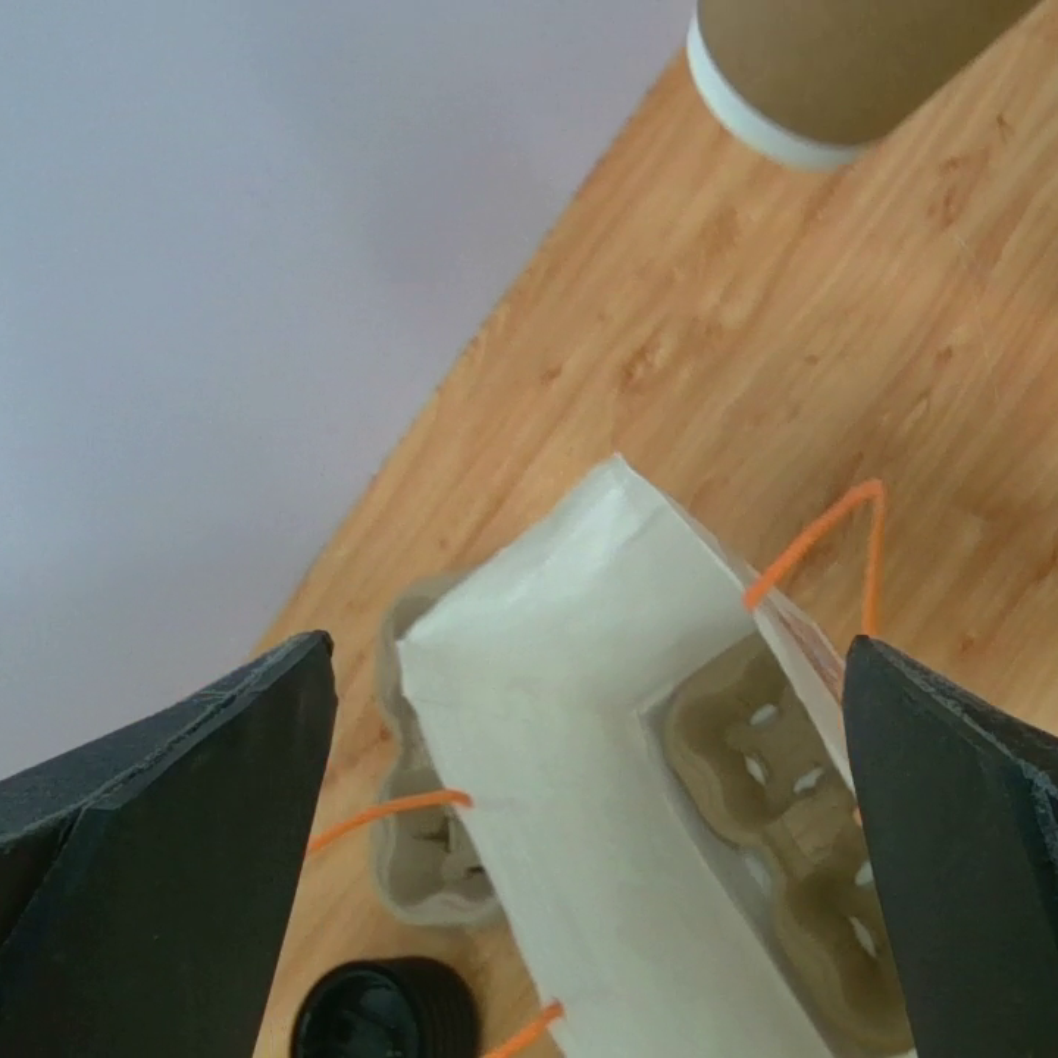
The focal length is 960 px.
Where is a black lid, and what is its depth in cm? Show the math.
Pixel: (385, 1008)
Endpoints: (300, 1008), (475, 1008)
Size in pixels = 475 - 300 = 175 px
True size ≈ 10.1 cm
Distance from the camera = focal length · true size / size in pixels = 960 · 10.1 / 175 = 55.4 cm
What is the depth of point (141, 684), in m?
0.702
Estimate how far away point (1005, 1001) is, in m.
0.089
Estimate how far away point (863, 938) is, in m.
0.493
